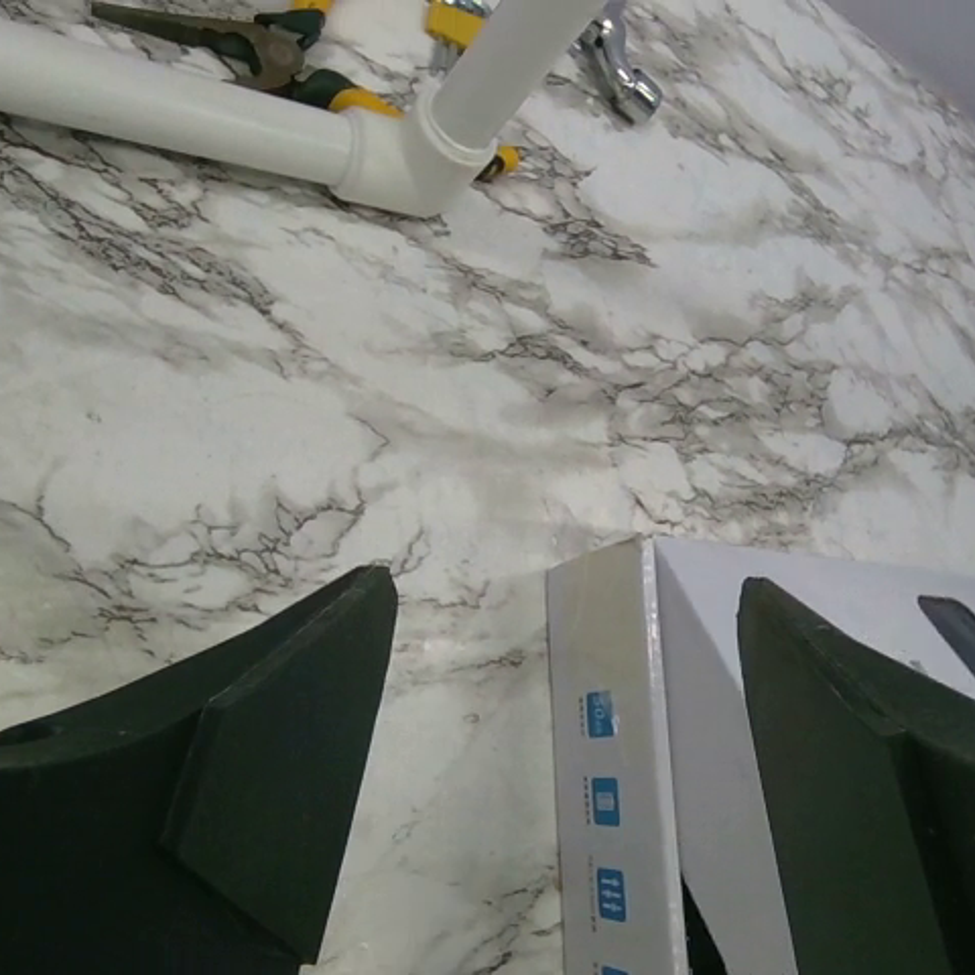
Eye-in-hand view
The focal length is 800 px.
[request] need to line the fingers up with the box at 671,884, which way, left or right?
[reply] right
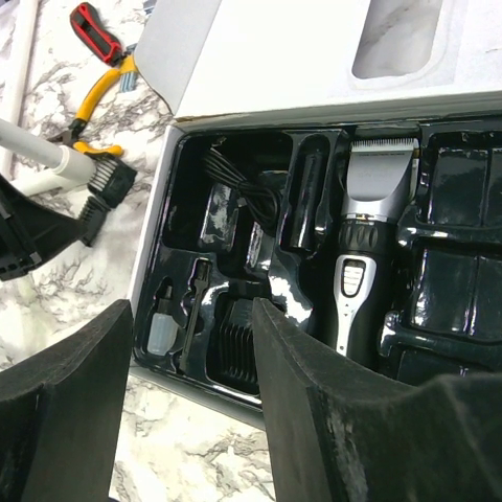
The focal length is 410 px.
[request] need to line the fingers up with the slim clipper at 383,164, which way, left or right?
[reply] right
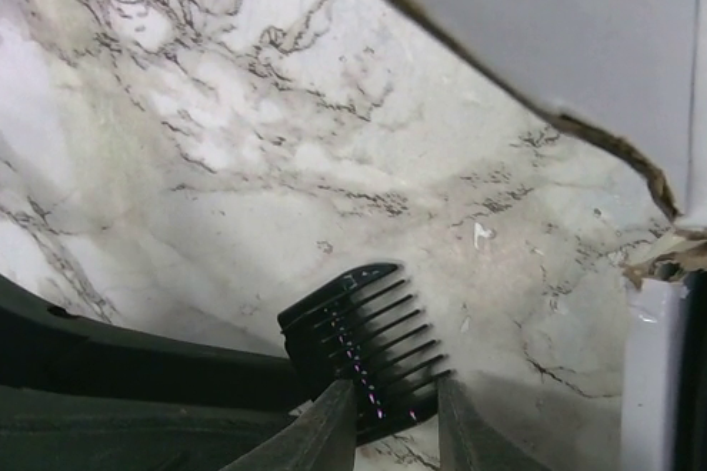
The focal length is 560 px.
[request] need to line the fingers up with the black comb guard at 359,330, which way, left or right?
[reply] left
